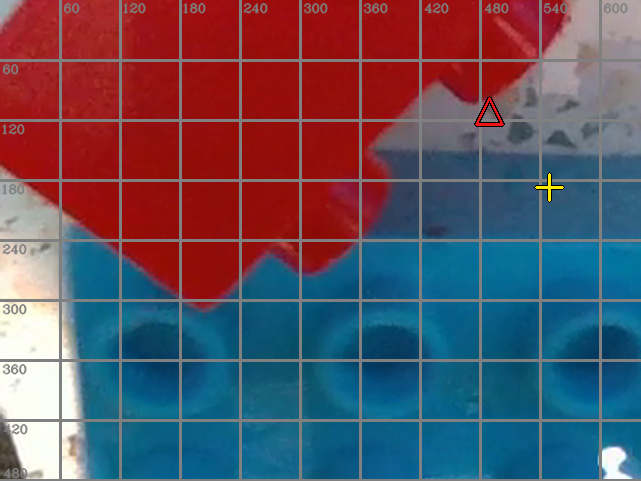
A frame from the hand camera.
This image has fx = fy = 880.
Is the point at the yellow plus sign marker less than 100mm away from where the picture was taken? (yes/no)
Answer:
yes
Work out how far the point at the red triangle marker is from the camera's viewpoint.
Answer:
80mm
